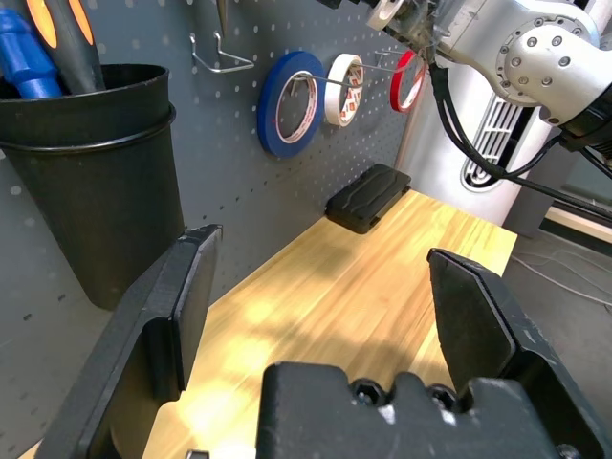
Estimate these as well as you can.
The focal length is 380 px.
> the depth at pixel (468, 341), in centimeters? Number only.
9.3
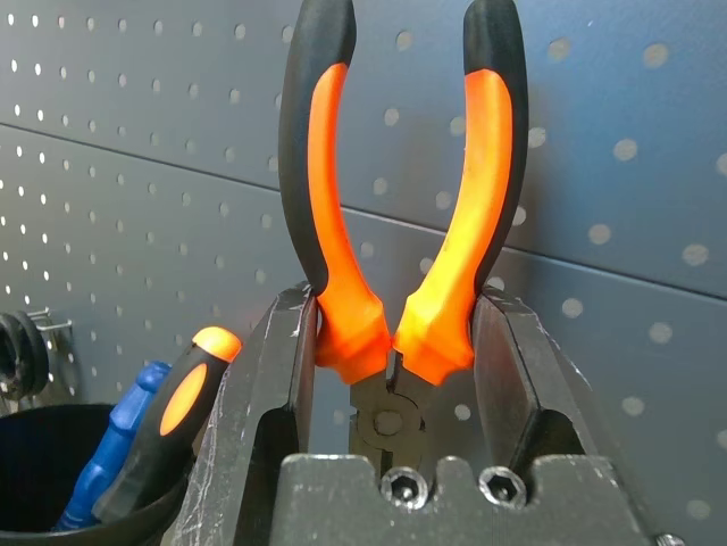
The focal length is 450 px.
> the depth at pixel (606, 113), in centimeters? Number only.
13.0
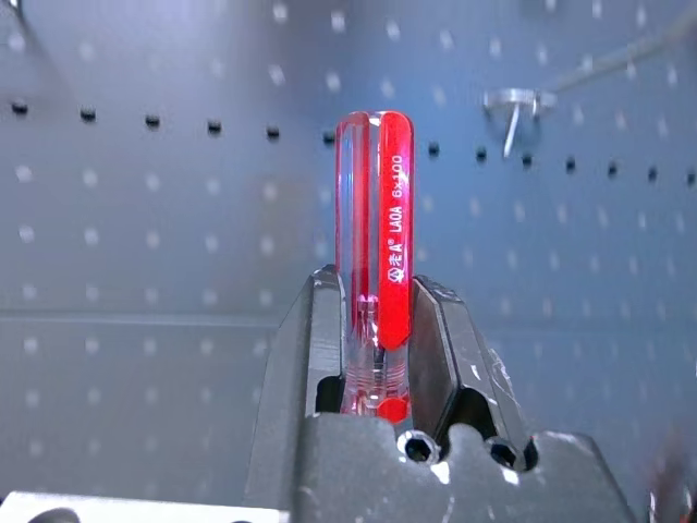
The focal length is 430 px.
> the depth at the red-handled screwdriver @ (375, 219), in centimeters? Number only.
11.4
